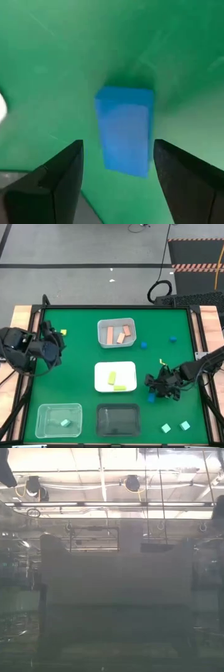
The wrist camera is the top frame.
**Can you estimate how wide the blue bar at (x=126, y=128) actually is, in cm? No need to be exact.**
3

**Estimate the distance from the camera to the blue bar at (x=126, y=128). In cm, please. No need to be exact.**
11

